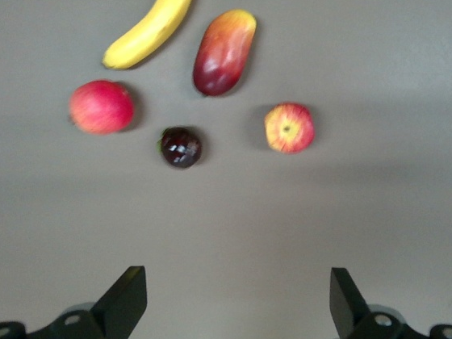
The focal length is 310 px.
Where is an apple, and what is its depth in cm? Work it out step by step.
Pixel: (290, 126)
Edges: (289, 102), (289, 152)
Size in pixels = 152 - 102 = 50 px
Real size ≈ 6.7 cm
Distance from the camera = focal length × real size / size in pixels = 310 × 6.7 / 50 = 41.5 cm
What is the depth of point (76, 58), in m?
0.46
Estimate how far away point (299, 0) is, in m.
0.43
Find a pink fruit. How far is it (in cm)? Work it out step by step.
Pixel: (102, 107)
Edges: (101, 80), (101, 134)
Size in pixels = 134 - 80 = 54 px
Real size ≈ 7.2 cm
Distance from the camera = focal length × real size / size in pixels = 310 × 7.2 / 54 = 41.3 cm
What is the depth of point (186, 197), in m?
0.50
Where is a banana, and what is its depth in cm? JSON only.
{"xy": [159, 24], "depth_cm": 40.9}
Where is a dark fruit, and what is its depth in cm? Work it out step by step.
Pixel: (180, 145)
Edges: (160, 148), (201, 148)
Size in pixels = 201 - 160 = 41 px
Real size ≈ 5.7 cm
Distance from the camera = focal length × real size / size in pixels = 310 × 5.7 / 41 = 43.1 cm
